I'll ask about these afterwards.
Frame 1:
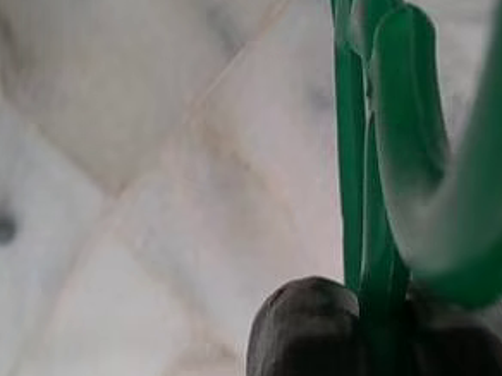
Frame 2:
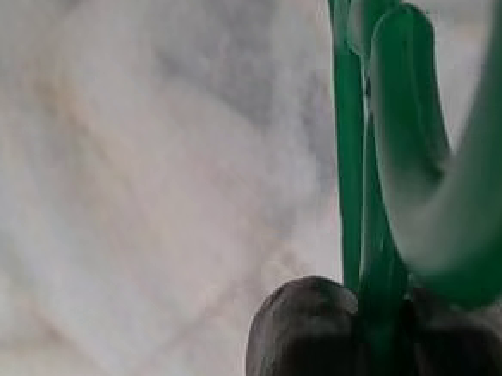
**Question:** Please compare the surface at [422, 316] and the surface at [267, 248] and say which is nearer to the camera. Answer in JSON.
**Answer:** {"estimate": "surface at [422, 316]"}

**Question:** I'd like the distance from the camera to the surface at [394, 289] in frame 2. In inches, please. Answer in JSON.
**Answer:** {"estimate_in": 3.3}

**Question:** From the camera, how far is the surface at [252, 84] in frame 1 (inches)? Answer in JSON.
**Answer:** {"estimate_in": 27.6}

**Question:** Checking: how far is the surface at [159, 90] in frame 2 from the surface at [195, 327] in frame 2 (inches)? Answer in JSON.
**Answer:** {"estimate_in": 8.6}

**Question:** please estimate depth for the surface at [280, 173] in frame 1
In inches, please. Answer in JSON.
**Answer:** {"estimate_in": 27.3}

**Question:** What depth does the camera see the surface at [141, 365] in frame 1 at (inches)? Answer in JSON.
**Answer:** {"estimate_in": 29.7}

